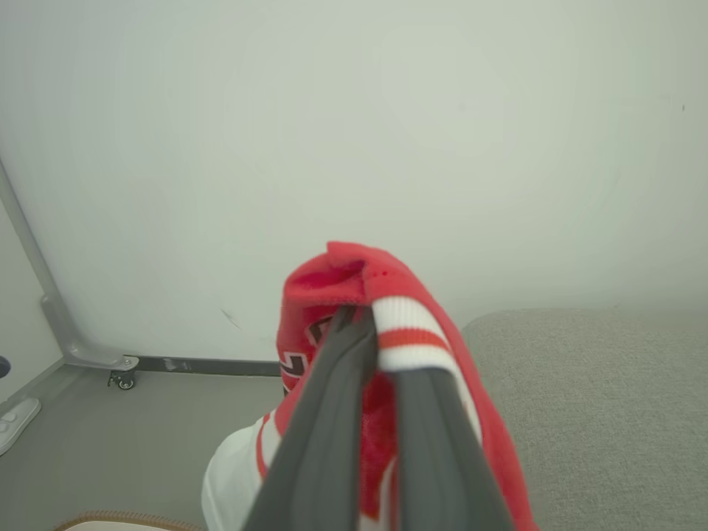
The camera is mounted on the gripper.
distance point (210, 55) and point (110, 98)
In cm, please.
21.6 centimetres.
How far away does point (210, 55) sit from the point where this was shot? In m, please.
0.583 metres.
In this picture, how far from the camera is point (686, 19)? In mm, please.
441 millimetres.
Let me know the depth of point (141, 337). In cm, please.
89.2 centimetres.
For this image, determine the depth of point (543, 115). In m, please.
0.530 metres.
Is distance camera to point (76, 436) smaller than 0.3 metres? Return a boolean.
False
